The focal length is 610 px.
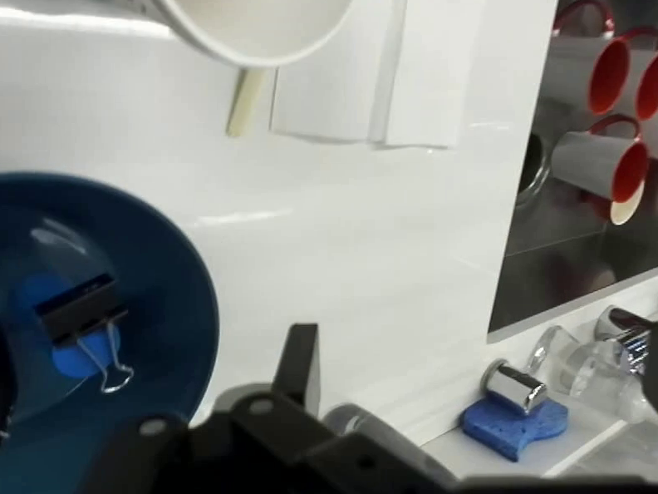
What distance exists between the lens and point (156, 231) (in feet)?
0.961

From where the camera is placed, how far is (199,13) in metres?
0.210

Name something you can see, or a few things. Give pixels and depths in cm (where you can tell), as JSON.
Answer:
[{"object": "blue block", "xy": [73, 365]}, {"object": "black clip", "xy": [81, 308], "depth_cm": 29.5}]

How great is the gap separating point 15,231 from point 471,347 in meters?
0.440

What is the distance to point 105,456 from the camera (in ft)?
0.335

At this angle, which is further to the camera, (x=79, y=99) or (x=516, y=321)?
(x=516, y=321)

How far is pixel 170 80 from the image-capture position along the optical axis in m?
0.331

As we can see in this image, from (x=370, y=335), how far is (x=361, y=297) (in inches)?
1.68

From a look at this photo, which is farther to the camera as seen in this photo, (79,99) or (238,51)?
(79,99)

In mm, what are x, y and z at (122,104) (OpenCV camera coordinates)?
(-104, -72, 320)

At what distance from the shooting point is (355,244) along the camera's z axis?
458mm

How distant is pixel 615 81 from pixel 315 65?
1.386 ft

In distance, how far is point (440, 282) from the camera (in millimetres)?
541

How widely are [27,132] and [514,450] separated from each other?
524mm

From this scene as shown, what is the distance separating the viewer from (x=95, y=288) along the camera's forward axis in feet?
0.991

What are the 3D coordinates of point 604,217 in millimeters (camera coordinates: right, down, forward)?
(350, -38, 754)

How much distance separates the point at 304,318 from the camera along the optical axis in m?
0.453

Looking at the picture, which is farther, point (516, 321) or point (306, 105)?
point (516, 321)
